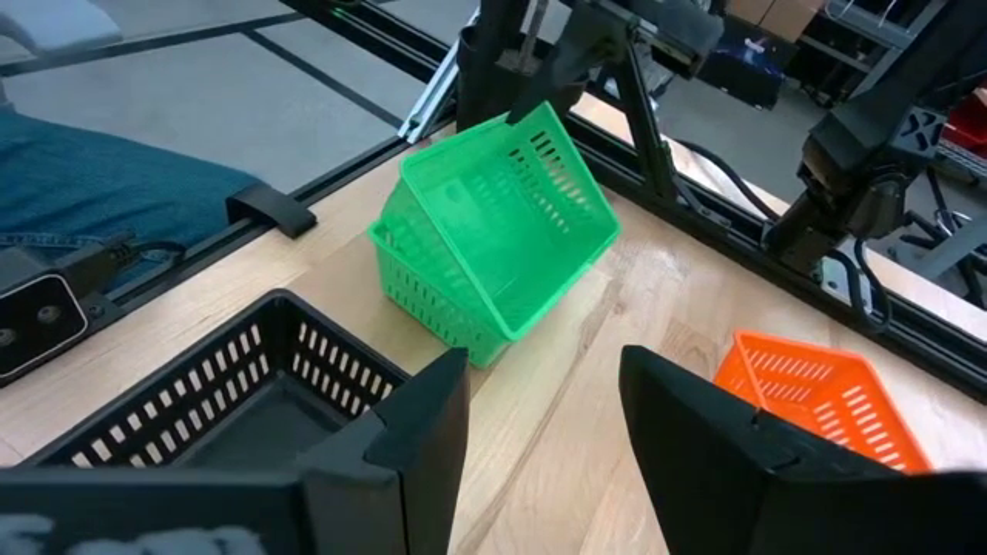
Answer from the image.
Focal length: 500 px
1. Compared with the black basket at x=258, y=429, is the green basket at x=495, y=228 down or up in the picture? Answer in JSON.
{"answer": "up"}
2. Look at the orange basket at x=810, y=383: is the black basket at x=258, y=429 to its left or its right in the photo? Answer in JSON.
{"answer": "left"}
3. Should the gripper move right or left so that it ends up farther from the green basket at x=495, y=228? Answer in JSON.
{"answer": "right"}
